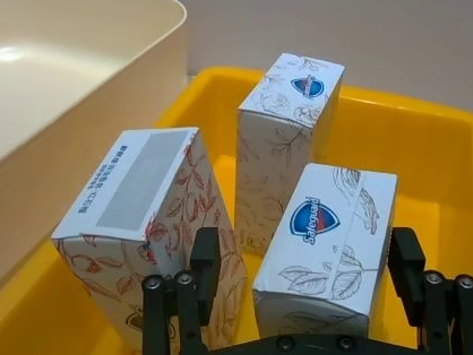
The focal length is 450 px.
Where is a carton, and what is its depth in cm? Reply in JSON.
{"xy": [320, 270], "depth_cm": 13.5}
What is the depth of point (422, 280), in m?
0.146
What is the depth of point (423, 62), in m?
0.346
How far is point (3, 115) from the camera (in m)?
0.364
